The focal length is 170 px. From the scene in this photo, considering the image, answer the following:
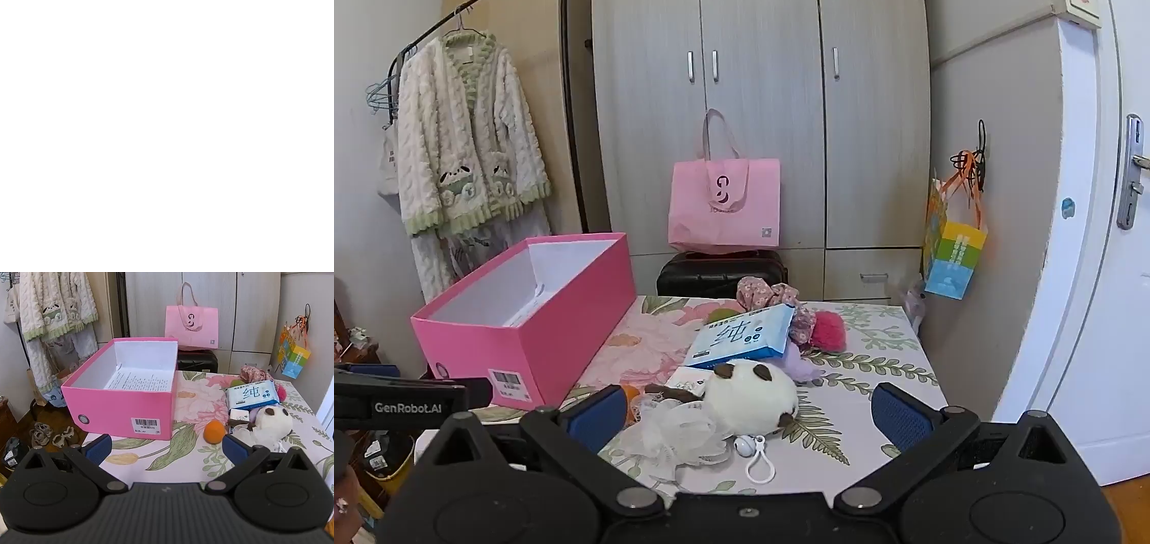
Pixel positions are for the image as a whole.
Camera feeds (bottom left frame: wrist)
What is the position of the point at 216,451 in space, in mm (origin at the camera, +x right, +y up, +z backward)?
(89, -79, -297)

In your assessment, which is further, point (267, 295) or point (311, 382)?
point (267, 295)

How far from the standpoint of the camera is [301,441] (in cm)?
29.1

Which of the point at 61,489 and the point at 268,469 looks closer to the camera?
the point at 61,489

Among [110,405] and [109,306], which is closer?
[110,405]

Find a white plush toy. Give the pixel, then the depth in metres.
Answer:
[270,425], 0.277 metres

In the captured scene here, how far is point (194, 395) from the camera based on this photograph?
0.432 m

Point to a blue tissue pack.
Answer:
(252,394)

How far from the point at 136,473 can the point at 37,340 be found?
0.890 meters

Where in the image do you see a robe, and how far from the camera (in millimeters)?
(55, 303), 650 millimeters

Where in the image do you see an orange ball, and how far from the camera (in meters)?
[214,431], 0.295 meters

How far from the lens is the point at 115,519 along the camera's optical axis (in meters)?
0.045

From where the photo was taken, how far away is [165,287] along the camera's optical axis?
84.3cm

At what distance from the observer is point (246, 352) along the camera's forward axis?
3.548ft

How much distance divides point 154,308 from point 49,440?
1.213 meters

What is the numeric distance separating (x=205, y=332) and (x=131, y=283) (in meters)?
0.542

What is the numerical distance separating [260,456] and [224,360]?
1.168m

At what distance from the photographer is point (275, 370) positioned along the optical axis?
1.031 meters

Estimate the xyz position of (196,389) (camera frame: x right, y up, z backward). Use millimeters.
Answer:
(79, 50, -455)

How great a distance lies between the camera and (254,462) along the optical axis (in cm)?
7.4

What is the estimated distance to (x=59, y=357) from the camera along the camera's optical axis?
126.2 centimetres

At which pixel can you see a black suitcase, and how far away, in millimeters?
(198,361), 917 millimeters

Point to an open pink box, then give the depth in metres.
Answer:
(119, 410), 0.276 metres
